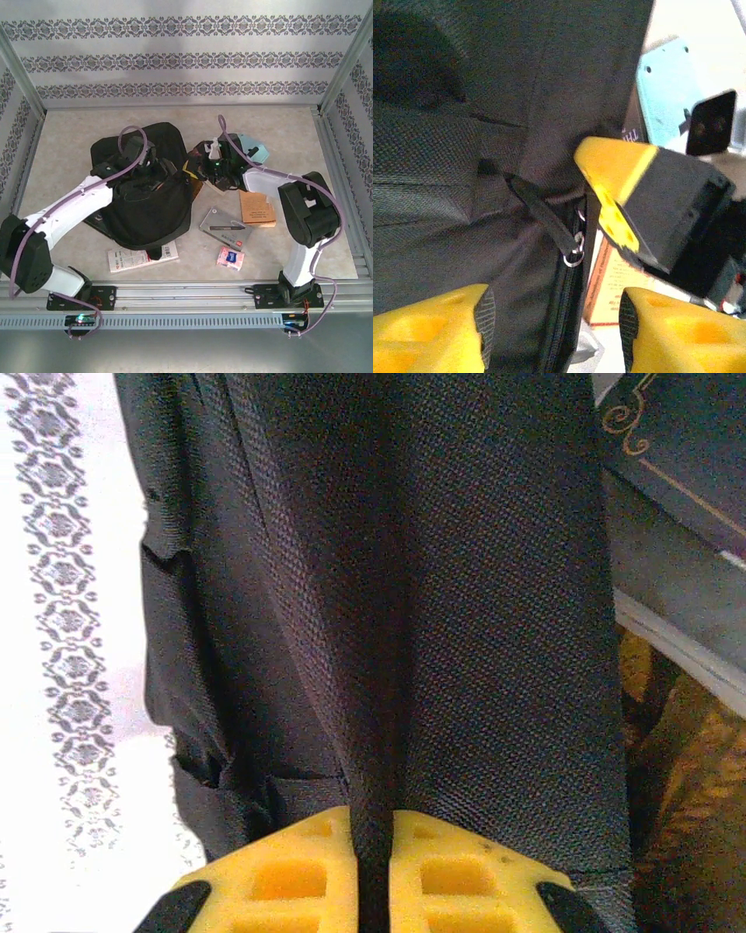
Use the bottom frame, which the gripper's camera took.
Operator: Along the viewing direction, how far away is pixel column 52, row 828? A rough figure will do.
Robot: 60 cm
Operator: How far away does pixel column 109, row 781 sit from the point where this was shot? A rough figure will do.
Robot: 63 cm
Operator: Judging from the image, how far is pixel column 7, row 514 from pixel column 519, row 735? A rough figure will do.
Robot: 67 cm
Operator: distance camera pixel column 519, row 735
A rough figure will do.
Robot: 10 cm
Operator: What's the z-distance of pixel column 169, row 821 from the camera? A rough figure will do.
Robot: 67 cm
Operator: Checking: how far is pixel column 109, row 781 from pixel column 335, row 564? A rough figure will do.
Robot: 68 cm
